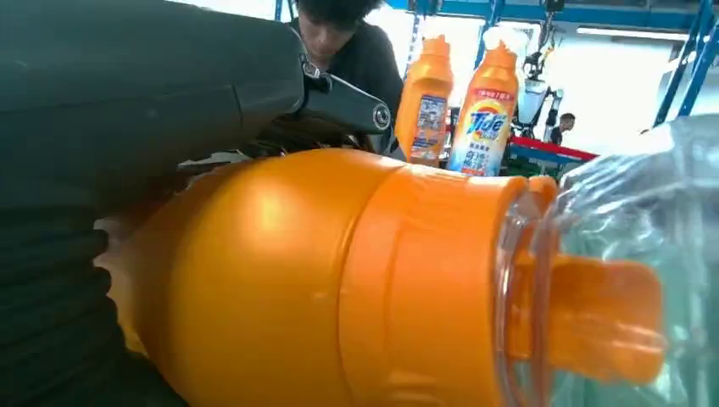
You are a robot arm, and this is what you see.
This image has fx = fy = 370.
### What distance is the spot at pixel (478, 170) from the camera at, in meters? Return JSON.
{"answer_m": 0.552}

